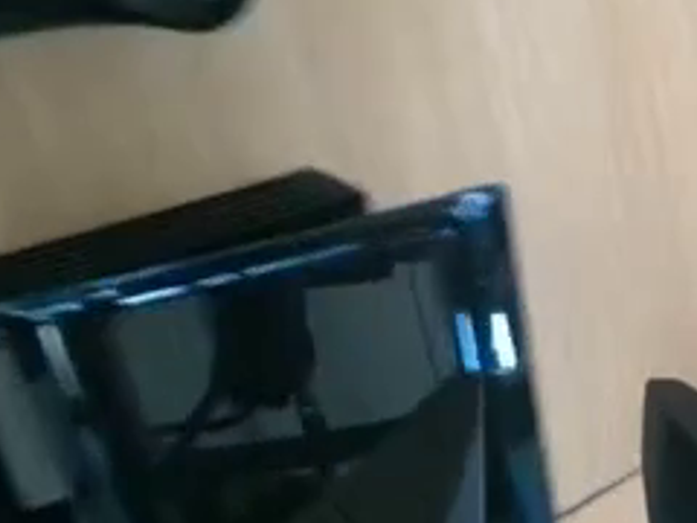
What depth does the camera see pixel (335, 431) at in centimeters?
15.4 centimeters

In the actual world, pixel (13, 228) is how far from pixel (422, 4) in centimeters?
10.2 centimeters

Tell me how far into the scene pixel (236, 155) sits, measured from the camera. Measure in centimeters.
21.1 centimeters

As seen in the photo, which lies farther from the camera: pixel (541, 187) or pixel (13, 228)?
pixel (541, 187)

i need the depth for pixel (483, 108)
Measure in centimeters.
23.3 centimeters

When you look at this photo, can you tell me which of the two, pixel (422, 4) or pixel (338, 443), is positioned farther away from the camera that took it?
pixel (422, 4)

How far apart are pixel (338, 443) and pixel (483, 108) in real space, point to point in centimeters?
10.9 centimeters

